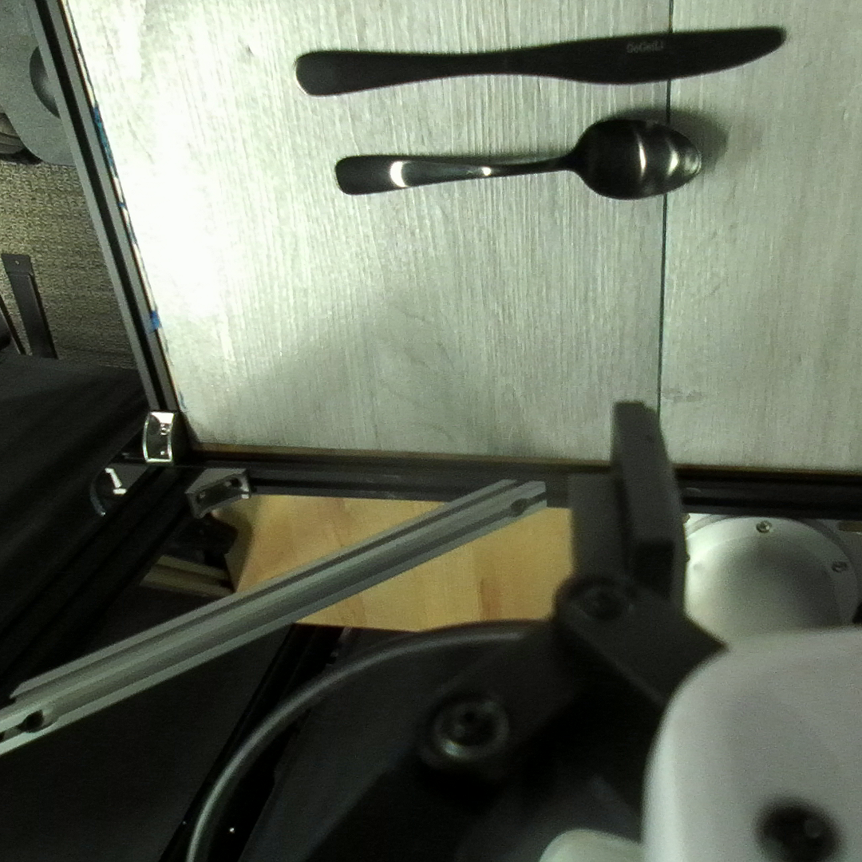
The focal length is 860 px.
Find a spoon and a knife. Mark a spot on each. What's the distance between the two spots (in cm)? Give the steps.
Spoon: at (633, 156), depth ~ 42.3 cm
Knife: at (643, 58), depth ~ 41.4 cm
Difference in the image plane ~ 4.5 cm
Depth difference = 42.3 - 41.4 = 0.9 cm
Distance = sqrt(difference in the image plane**2 + depth difference**2) = sqrt(4.5**2 + 0.9**2) = 4.6 cm
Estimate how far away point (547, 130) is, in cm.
44.1
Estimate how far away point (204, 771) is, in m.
0.873
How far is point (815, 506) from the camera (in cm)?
52.3
